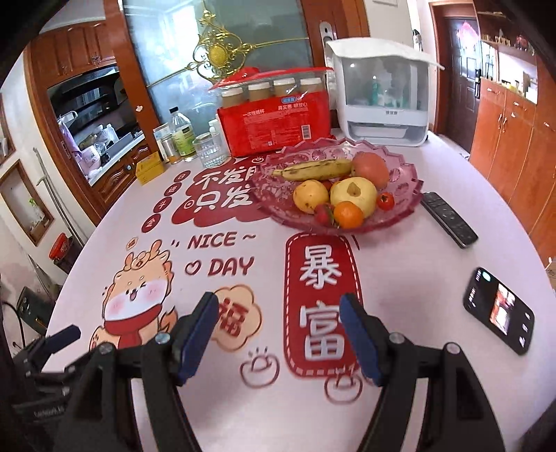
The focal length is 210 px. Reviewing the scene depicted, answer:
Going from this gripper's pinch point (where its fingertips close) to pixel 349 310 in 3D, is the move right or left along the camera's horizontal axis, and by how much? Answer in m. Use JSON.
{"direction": "right", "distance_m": 0.035}

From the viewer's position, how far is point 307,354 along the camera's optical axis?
20.7 centimetres

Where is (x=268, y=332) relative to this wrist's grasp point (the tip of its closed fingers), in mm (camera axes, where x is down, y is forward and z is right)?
(73, 104, -14)

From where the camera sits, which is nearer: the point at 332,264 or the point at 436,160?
the point at 332,264

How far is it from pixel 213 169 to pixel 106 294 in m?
0.427

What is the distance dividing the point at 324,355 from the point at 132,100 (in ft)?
3.172

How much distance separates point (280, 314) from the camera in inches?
9.72

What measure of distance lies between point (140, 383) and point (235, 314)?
0.181 m

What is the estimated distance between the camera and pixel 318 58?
0.473 meters

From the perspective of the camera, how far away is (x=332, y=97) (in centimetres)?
50.5

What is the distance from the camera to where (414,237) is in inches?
11.08

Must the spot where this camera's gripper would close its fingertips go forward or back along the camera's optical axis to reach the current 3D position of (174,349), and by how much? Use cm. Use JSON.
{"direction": "back", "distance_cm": 6.0}

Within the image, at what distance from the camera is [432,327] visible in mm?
190

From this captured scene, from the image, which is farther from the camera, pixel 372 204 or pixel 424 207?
pixel 424 207

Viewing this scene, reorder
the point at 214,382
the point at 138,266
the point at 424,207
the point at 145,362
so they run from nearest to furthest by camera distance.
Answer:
the point at 145,362 → the point at 214,382 → the point at 424,207 → the point at 138,266

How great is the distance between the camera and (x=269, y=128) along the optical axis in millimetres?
500

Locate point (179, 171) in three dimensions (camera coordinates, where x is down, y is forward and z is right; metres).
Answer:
(-0.220, 0.610, -0.321)

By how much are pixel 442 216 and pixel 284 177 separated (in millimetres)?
280

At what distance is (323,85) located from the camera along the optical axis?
0.439 metres

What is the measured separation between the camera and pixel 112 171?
1176mm

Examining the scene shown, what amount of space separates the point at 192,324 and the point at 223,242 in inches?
10.68

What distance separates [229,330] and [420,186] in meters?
0.331

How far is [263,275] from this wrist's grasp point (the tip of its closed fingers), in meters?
0.163

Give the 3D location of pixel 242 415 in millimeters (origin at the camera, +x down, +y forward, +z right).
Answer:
(189, 168, -39)

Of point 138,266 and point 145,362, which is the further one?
point 138,266

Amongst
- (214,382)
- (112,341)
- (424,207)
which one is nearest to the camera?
(214,382)

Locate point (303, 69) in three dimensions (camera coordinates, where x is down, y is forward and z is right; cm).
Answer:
(-43.3, 41.3, 6.3)
